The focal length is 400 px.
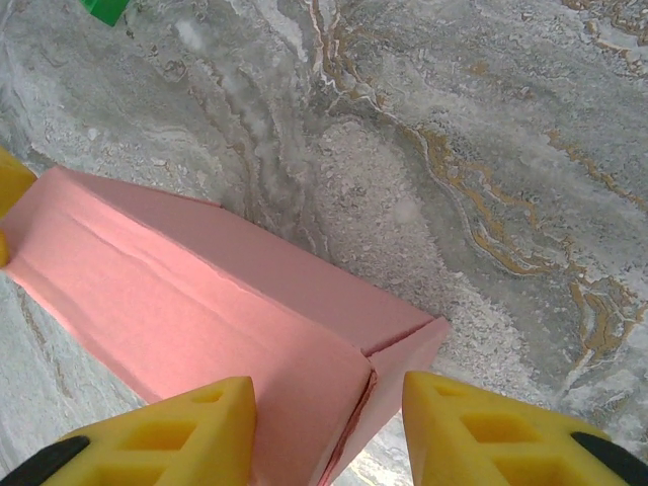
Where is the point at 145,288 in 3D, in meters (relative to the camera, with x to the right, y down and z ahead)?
(-0.056, 0.014, 0.123)

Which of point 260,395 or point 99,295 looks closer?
point 260,395

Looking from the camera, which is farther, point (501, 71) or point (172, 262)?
point (501, 71)

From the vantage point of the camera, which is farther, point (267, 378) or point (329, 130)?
point (329, 130)

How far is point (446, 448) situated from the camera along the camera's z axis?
63 millimetres

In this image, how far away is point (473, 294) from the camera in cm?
17.9

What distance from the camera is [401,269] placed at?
19.5 cm

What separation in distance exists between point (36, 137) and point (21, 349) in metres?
0.19

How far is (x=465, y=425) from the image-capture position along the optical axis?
0.07 m

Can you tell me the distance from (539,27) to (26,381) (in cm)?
43.3

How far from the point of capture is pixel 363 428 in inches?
4.39

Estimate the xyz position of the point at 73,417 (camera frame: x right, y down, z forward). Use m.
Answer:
(-0.192, 0.133, 0.297)

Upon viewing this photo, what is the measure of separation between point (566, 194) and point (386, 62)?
11.0 centimetres

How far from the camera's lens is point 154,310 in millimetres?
120

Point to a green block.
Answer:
(104, 9)

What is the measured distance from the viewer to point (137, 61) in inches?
11.59

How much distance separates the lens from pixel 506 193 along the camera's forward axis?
0.18 m

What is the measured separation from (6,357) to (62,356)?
80 mm
